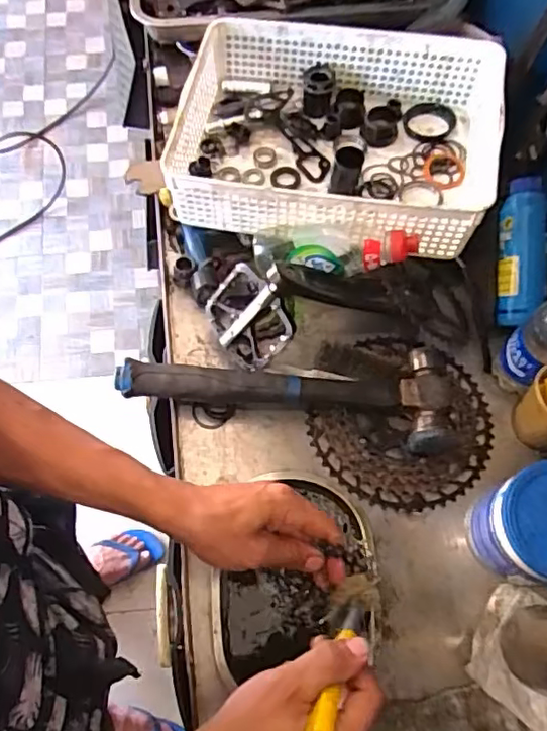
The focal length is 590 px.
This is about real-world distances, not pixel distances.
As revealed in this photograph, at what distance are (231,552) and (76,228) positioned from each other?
1470mm

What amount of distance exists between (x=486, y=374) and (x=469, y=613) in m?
0.256

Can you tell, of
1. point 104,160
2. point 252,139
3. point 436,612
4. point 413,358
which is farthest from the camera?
point 104,160

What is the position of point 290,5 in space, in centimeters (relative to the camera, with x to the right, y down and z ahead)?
(1.4, -42.0, 74.1)

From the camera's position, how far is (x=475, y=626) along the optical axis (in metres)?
0.573

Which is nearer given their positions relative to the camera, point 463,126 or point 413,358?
point 413,358

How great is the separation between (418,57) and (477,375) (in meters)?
0.363

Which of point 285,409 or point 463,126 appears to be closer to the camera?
point 285,409

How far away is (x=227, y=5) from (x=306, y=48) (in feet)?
0.361

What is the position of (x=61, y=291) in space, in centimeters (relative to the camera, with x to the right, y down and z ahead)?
(-59.9, -20.3, 161.7)

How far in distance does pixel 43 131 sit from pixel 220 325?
55.89 inches

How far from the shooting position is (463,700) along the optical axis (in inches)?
21.33

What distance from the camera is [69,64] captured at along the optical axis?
6.314ft

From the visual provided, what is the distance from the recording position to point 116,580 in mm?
1279

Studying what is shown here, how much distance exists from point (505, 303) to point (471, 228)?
0.110 metres

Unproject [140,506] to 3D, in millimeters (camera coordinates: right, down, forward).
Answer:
(-99, 105, 422)

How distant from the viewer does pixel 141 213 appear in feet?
5.684

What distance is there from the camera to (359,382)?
24.97 inches

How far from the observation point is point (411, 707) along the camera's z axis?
53.8 centimetres

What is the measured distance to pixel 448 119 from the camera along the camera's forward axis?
0.748 metres

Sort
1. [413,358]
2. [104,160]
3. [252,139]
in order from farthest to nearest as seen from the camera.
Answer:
[104,160], [252,139], [413,358]

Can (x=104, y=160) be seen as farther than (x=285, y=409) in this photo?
Yes

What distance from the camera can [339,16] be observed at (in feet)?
2.410
